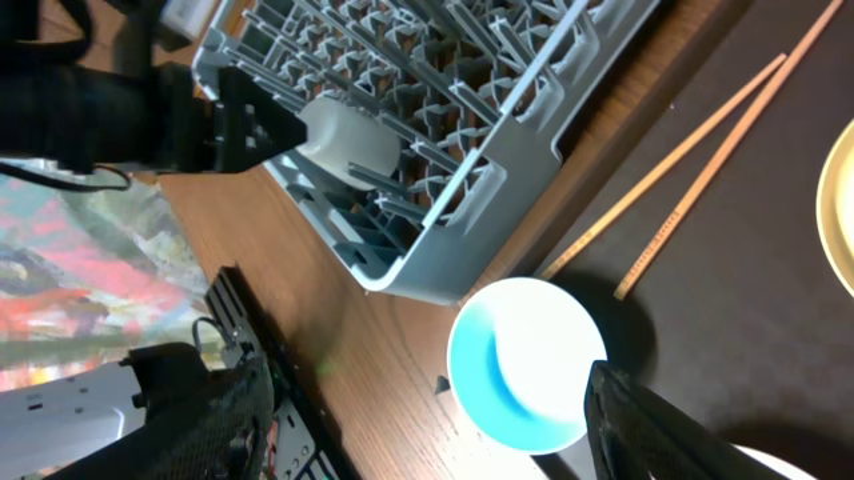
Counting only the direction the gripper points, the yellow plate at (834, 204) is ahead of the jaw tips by 16.8 cm.
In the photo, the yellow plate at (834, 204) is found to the right of the gripper.
